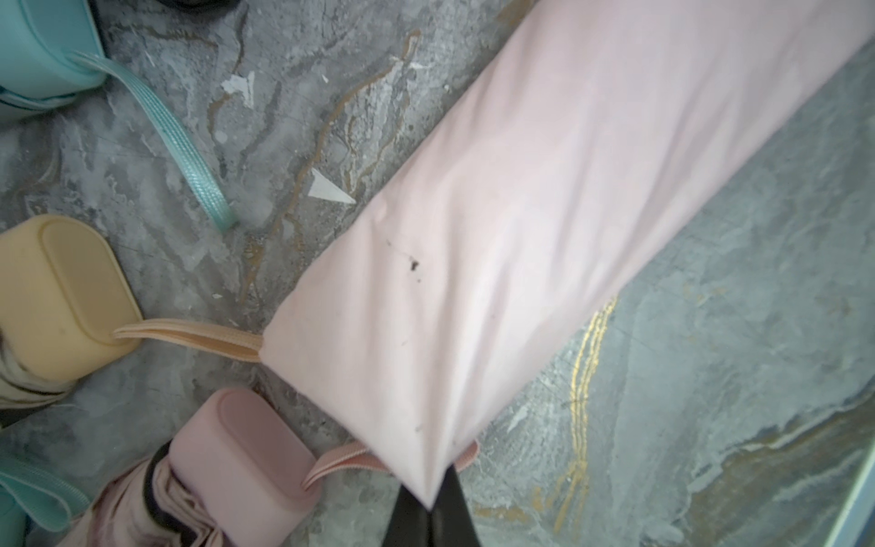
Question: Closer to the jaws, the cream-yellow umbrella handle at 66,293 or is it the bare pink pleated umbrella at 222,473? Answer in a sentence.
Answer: Of the cream-yellow umbrella handle at 66,293 and the bare pink pleated umbrella at 222,473, the one with less distance to the fingertips is the bare pink pleated umbrella.

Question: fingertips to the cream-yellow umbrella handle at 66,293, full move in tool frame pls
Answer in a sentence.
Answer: The TCP reaches the cream-yellow umbrella handle at 66,293 after a tool-frame translation of 0.122 m to the left, 0.038 m up and 0.028 m forward.

